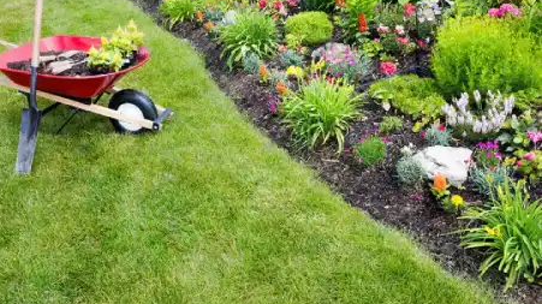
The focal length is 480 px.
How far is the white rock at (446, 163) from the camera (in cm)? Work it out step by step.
Edges: (412, 156), (471, 156)
Real size: about 36.4 cm
Size in the image = 471 - 412 = 59 px
Distance = focal length * real size / size in the image = 480 * 36.4 / 59 = 296.1 cm
